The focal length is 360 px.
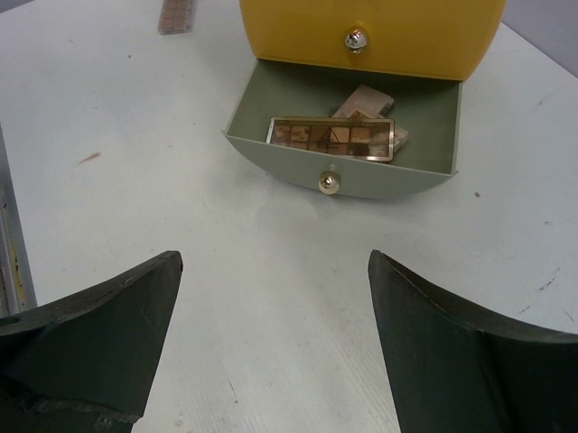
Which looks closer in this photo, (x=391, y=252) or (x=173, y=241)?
(x=391, y=252)

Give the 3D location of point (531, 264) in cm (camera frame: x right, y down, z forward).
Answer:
(24.3, 4.3, 35.1)

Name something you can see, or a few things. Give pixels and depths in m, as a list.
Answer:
- gold-rimmed colour palette [332, 137]: 0.365 m
- pinkish-tan palette [366, 101]: 0.398 m
- drawer [343, 176]: 0.350 m

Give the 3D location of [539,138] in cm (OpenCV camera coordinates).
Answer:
(29.6, -9.9, 41.3)

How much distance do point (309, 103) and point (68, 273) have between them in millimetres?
339

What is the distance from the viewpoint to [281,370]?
33.1 centimetres

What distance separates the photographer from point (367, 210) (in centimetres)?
39.3

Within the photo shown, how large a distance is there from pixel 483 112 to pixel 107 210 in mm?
478

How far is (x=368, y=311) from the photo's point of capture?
34.6 cm

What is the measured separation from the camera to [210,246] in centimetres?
39.2

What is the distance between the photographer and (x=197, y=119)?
474 mm

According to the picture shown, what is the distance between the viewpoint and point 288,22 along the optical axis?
327 millimetres

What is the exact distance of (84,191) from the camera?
0.440 metres

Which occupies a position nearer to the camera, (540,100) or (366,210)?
(366,210)

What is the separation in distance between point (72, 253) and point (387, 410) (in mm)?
373

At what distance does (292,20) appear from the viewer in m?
0.325

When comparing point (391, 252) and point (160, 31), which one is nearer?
point (391, 252)

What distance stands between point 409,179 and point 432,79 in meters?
0.123
